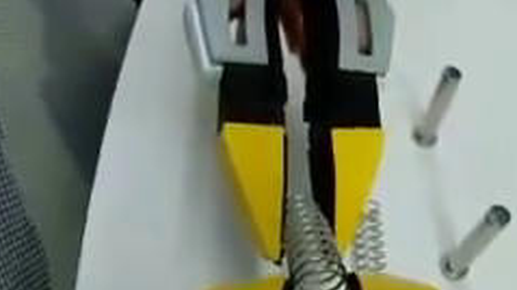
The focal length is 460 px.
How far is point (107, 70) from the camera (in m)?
0.32
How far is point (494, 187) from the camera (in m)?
0.26
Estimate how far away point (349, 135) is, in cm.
16.4
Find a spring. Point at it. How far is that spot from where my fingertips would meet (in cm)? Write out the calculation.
Where the fingertips would meet: at (316, 289), depth ≈ 12.5 cm
Spring: at (316, 269), depth ≈ 12.8 cm
Forward = object depth - fingertip depth = 12.8 - 12.5 = 0.3 cm
Right of the fingertips ≈ 0.0 cm
Down from the fingertips ≈ -0.6 cm
Total distance = √(forward² + right² + down²) = √(0.3² + 0.0² + (-0.6)²) = 0.7 cm
